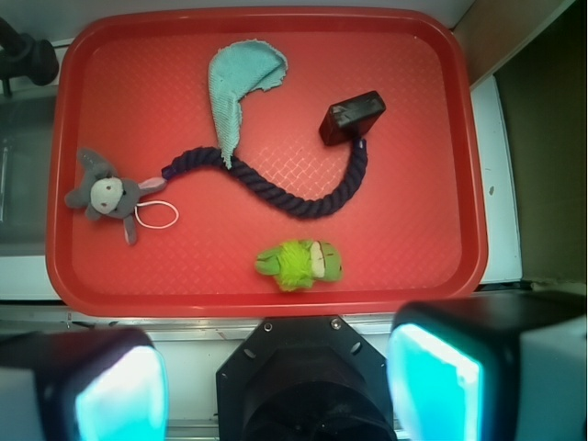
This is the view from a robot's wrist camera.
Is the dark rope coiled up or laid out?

Laid out in a curve

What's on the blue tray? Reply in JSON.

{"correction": "the tray is red, not blue", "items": ["gray plush animal", "green plush toy", "teal cloth", "dark rope", "black block"]}

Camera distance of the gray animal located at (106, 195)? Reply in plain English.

About 251 mm from the camera.

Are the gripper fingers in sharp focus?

No, they're blurry

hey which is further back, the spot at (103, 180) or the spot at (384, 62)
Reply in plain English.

the spot at (384, 62)

